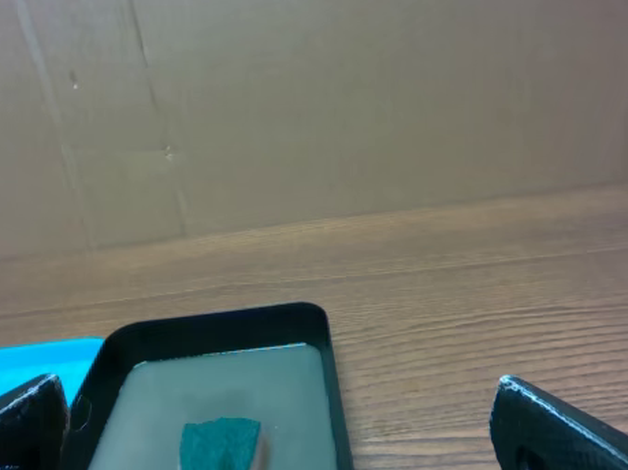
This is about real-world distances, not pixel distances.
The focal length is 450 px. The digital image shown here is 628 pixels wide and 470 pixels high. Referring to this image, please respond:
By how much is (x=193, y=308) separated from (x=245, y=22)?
13.67 inches

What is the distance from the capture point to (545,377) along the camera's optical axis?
33.7 cm

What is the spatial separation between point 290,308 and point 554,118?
0.46 m

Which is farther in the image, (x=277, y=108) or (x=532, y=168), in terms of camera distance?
(x=532, y=168)

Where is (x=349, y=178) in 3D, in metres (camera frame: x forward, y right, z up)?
(0.622, 0.048, 0.079)

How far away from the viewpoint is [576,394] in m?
0.32

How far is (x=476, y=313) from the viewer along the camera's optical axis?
0.41m

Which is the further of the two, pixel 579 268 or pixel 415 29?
pixel 415 29

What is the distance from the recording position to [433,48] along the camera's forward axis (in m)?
0.56

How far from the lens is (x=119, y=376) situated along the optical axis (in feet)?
1.18

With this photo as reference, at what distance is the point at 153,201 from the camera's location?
0.62 metres

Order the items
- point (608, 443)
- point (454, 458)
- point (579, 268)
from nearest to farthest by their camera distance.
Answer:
point (608, 443), point (454, 458), point (579, 268)

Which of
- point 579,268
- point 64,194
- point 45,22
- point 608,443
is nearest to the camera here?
point 608,443

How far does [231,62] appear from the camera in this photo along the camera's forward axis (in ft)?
1.81

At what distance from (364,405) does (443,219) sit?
331 millimetres

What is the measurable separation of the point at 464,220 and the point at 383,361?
0.28m

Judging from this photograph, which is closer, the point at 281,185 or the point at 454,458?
the point at 454,458

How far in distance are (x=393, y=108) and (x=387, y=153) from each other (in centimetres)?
6.0

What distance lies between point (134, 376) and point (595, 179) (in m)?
0.64

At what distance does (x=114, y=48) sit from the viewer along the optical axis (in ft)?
1.76

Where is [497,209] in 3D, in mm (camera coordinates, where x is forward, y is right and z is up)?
(603, 239, 33)

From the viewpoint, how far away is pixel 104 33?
527 millimetres

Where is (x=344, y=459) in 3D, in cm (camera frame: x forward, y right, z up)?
(26.5, 1.7, -13.4)
